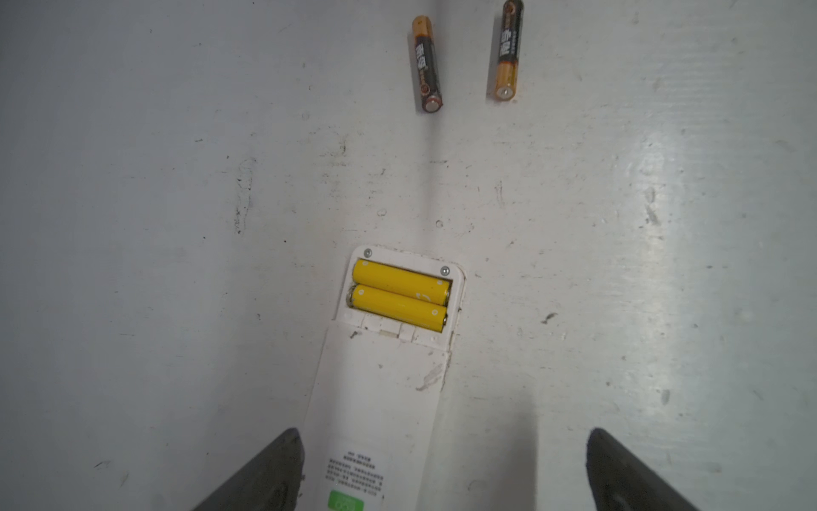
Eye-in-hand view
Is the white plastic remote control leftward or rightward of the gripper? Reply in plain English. left
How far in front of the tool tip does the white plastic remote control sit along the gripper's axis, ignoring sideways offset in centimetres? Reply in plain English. 3.5 cm more.
